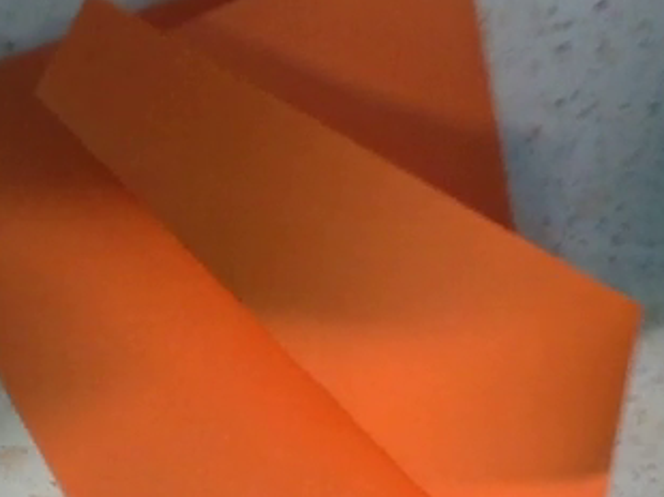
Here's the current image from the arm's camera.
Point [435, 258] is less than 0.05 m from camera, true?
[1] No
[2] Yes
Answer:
1
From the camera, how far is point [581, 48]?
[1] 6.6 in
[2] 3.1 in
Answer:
1
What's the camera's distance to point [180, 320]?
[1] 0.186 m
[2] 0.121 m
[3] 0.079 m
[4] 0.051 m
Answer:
2
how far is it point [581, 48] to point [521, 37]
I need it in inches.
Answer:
0.7 in
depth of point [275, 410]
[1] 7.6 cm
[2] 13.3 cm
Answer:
2
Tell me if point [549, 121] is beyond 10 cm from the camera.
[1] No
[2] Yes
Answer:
2
